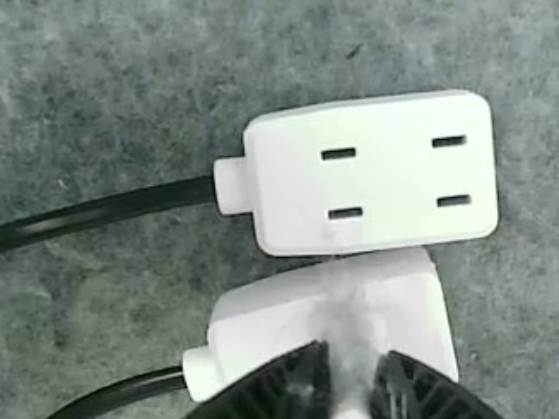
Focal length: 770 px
(1) What's the z-distance of the spot at x=371, y=195 from the camera? Reply in plain English.
Solution: The spot at x=371, y=195 sits about 146 millimetres away.
(2) the spot at x=388, y=153 or the spot at x=108, y=306 nearer to camera
Reply in plain English.
Solution: The spot at x=388, y=153 is closer.
(3) What depth does the camera see the spot at x=70, y=327 at? Reply in plain English.
Solution: About 186 millimetres from the camera.
(4) Depth estimate for the spot at x=190, y=57, please. Reply in plain English.
Solution: 163 millimetres.
